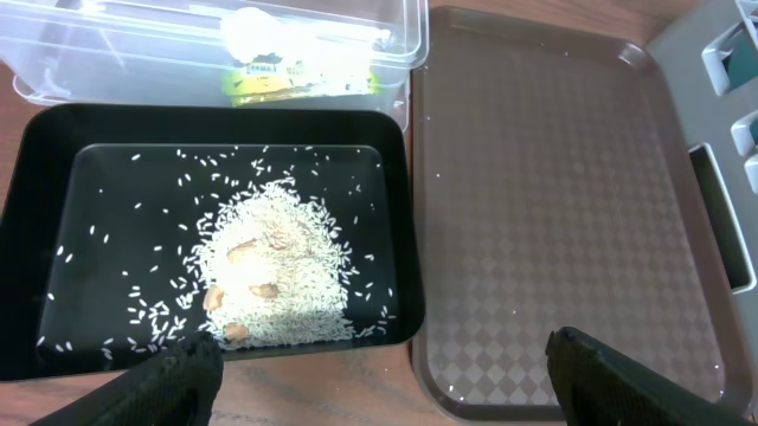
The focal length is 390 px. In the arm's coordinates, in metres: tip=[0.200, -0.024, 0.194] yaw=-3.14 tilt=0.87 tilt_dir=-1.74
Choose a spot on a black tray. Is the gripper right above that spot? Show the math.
Black tray: at (83, 141)
Where the gripper would land: (325, 365)
Error right in the picture ≈ -0.200 m
Error up in the picture ≈ 0.160 m
Picture right, in the arm's axes = (cos(yaw), sin(yaw)) = (cos(-3.14), sin(-3.14)) = (-1.000, -0.002)
Picture up, in the arm's axes = (-sin(yaw), cos(yaw)) = (0.002, -1.000)
Move = error right × picture right + error up × picture up = -0.200 × (-1.000, -0.002) + 0.160 × (0.002, -1.000) = (0.200, -0.160) m
Target = tip + move = (0.200, -0.024) + (0.200, -0.160) = (0.400, -0.184) m
Length of the move = √(0.200² + (-0.160)²) = 0.256 m
Lined up (within 0.02 m)? 0.256 ≥ 0.02, so no
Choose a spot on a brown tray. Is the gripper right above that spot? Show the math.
Brown tray: at (566, 240)
Where the gripper would land: (325, 365)
Error right in the picture ≈ 0.214 m
Error up in the picture ≈ 0.110 m
Picture right, in the arm's axes = (cos(yaw), sin(yaw)) = (cos(-3.14), sin(-3.14)) = (-1.000, -0.002)
Picture up, in the arm's axes = (-sin(yaw), cos(yaw)) = (0.002, -1.000)
Move = error right × picture right + error up × picture up = 0.214 × (-1.000, -0.002) + 0.110 × (0.002, -1.000) = (-0.214, -0.110) m
Target = tip + move = (0.200, -0.024) + (-0.214, -0.110) = (-0.014, -0.134) m
Length of the move = √((-0.214)² + (-0.110)²) = 0.241 m
Lined up (within 0.02 m)? 0.241 ≥ 0.02, so no
